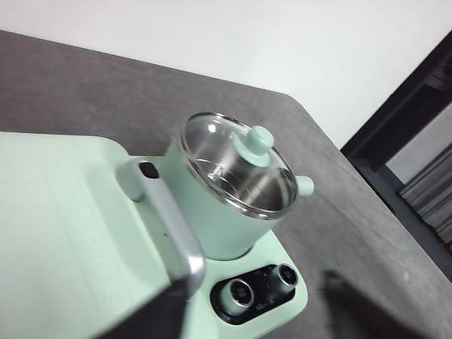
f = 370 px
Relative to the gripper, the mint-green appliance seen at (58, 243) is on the left.
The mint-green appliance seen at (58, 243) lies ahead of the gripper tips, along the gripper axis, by 6 inches.
